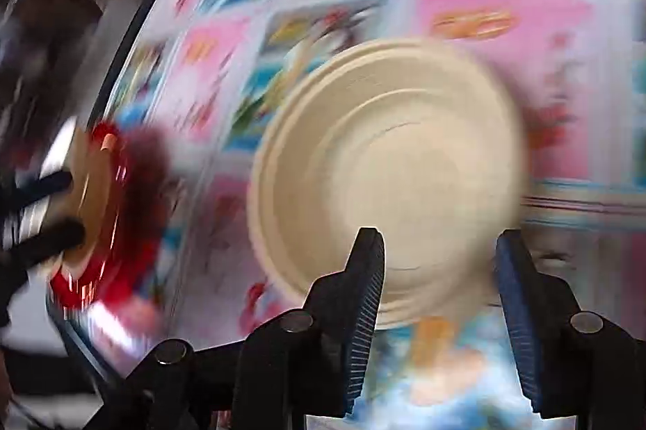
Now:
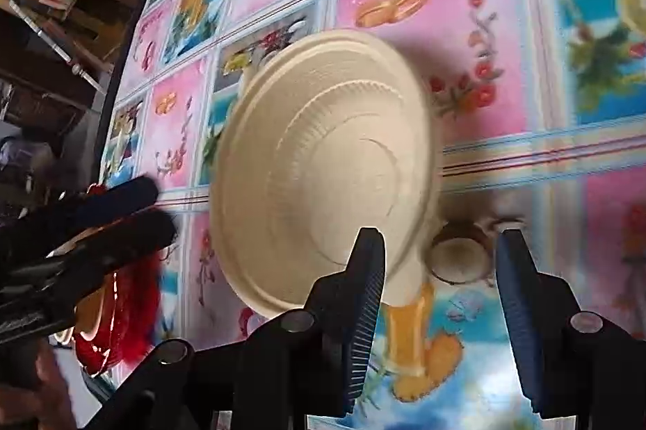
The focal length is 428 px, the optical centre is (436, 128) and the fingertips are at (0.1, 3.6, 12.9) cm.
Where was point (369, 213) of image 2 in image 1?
[417, 223]
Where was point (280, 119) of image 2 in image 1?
[341, 105]
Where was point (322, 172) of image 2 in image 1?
[374, 169]
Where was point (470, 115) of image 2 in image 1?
[536, 152]
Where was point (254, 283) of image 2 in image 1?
[283, 265]
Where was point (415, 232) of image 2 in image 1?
[470, 253]
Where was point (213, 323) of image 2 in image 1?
[217, 290]
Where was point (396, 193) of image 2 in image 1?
[450, 209]
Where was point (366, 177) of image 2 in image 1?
[423, 185]
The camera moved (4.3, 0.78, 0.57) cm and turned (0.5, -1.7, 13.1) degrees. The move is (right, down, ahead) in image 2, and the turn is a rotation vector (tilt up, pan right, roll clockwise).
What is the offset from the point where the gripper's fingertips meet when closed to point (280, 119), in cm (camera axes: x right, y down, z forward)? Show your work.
Same point in image 1: (341, 105)
Lens distortion: too large to triangulate
Estimated depth ≈ 23.5 cm
Right of the camera ≈ -9.0 cm
Down from the camera ≈ -0.6 cm
From the fingertips = (right, down, depth) - fingertips = (-9.0, -0.6, 23.5) - (0.1, 3.6, 12.9) = (-9.1, -4.2, 10.6) cm
Between the fingers? no
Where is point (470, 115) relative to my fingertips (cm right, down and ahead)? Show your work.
Same point in image 1: (536, 152)
Lens distortion: small
With the camera's turn undone = (536, 152) rotated by (-0.5, 1.7, -13.1) degrees = (553, 131)
Parallax in x = 553 - 470 = 83 px
Pixels from centre = 553 - 436 = 117 px
Depth = (focal length × move right - pixels from centre × move ahead) / parallax = (428 × 4.3 - 117 × 0.57) / 83 = (1840.4 - 66.69) / 83 = 1773.71 / 83 = 21.4 cm
Right of the camera = (x - centre x) × depth / focal length = (470 - 436) × 21.4 / 428 = 1.7 cm
Down from the camera = (y - centre y) × depth / focal length = (115 - 128) × 21.4 / 428 = -0.7 cm
From the fingertips = (right, down, depth) - fingertips = (1.7, -0.7, 21.4) - (0.1, 3.6, 12.9) = (1.6, -4.3, 8.5) cm
Between the fingers? no
